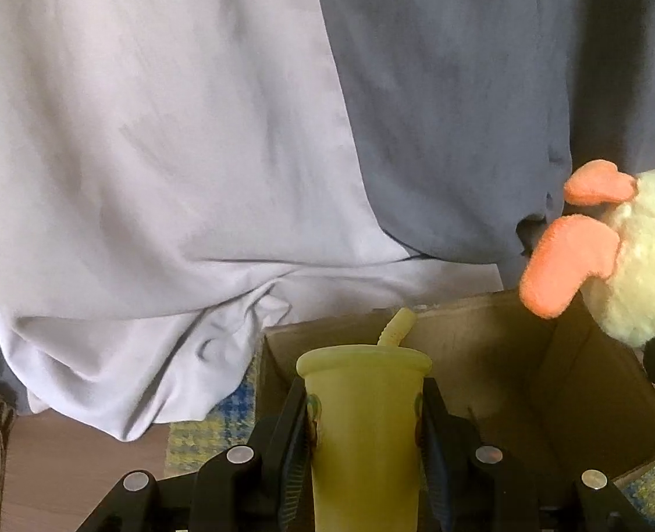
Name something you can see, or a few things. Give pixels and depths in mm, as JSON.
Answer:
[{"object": "pale yellow cup", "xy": [365, 460], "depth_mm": 83}, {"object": "open cardboard box", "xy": [513, 367], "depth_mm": 269}]

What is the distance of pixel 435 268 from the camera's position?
1.374 feet

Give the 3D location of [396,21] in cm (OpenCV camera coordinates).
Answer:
(4.9, -19.9, 23.5)

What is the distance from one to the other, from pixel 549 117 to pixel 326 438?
0.343 m

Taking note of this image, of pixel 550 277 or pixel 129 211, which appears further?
pixel 129 211

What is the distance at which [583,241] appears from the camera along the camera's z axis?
9.1 centimetres

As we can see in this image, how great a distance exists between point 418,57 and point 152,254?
0.285m

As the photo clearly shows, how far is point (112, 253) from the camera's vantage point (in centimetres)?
25.3

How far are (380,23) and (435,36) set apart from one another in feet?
0.156

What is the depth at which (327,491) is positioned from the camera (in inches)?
3.32

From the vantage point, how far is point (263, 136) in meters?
0.265

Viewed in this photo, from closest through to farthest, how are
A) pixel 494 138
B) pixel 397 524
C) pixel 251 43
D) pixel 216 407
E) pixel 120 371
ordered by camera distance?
pixel 397 524
pixel 251 43
pixel 494 138
pixel 120 371
pixel 216 407

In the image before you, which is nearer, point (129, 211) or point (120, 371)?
point (129, 211)

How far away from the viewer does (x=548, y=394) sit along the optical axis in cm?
26.0

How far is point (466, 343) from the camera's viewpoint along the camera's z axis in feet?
0.801

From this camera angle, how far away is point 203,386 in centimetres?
34.5

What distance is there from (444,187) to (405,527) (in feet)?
1.016

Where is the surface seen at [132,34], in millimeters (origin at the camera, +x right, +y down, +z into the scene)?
(-147, -172, 194)
